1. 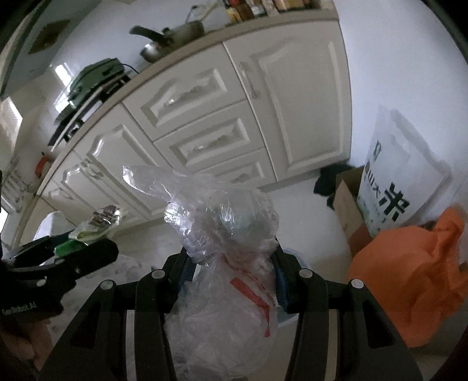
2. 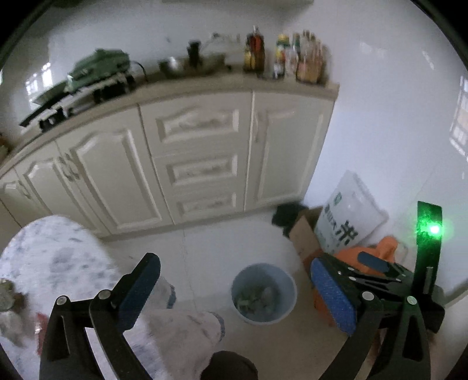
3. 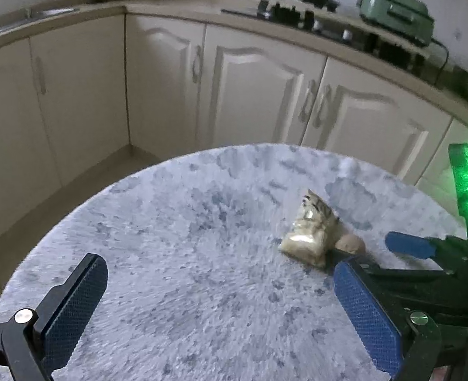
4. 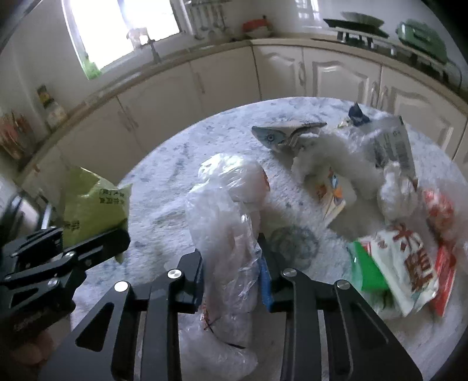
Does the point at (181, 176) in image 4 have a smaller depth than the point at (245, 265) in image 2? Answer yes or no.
yes
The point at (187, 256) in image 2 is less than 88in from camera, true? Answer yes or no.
yes
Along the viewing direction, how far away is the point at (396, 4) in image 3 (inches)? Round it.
about 22in
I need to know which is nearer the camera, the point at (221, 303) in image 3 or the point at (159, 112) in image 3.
the point at (221, 303) in image 3
